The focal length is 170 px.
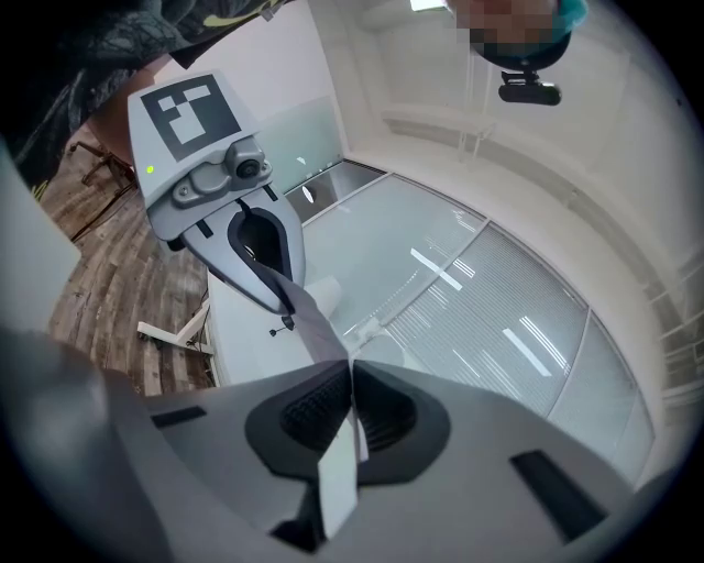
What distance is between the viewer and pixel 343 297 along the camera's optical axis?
0.873 m

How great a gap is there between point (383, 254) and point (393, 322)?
15.58 inches

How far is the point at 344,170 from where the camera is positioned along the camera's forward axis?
1637 millimetres

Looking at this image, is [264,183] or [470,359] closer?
[264,183]

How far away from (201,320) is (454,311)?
1.250 meters

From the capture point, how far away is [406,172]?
4.206 ft

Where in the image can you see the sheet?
(314, 323)

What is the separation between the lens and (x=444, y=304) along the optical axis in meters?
0.742

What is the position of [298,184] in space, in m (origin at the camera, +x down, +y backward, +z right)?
(-1.057, -1.650, -0.582)

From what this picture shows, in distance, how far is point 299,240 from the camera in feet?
0.500

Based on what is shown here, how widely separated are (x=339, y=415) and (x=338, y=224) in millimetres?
1149

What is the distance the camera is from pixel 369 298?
2.762 feet

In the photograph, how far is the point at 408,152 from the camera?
1.461 meters

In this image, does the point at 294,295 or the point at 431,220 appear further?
the point at 431,220

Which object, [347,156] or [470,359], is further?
[347,156]

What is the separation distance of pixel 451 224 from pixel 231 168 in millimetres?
1151

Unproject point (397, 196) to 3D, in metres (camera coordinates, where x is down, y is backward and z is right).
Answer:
(-0.632, -1.160, 0.350)

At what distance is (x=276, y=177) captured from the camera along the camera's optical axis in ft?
4.843
